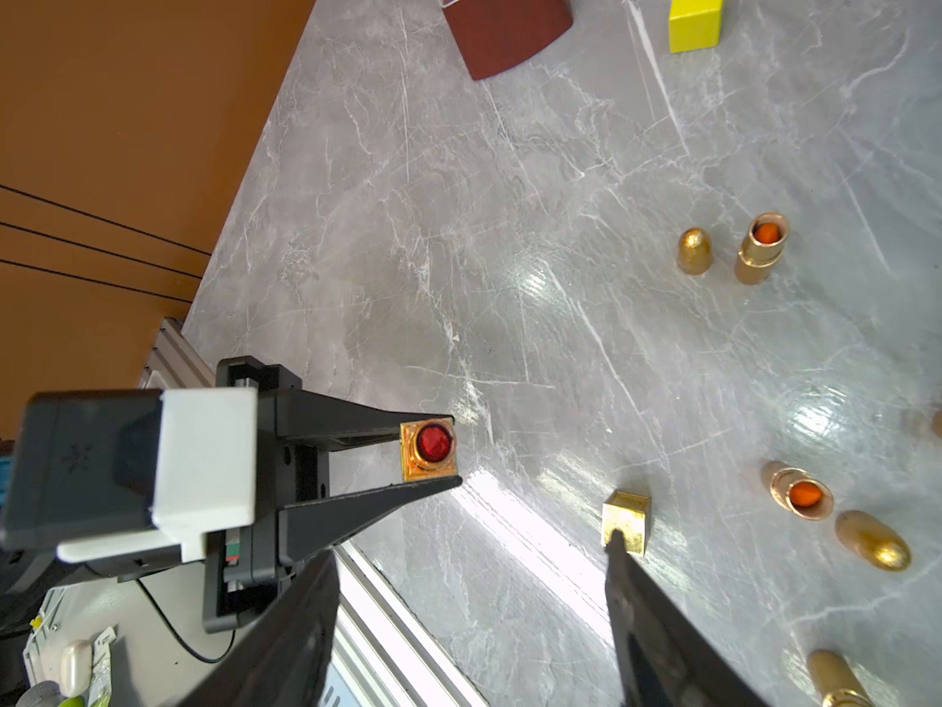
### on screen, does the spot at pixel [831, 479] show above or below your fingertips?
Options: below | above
above

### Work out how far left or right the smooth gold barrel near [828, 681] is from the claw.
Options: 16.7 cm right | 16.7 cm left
16.7 cm right

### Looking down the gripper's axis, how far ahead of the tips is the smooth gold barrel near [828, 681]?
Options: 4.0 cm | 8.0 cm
4.0 cm

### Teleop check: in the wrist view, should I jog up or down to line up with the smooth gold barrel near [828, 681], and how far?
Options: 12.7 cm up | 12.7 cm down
12.7 cm down

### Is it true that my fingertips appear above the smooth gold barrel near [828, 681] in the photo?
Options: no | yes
yes

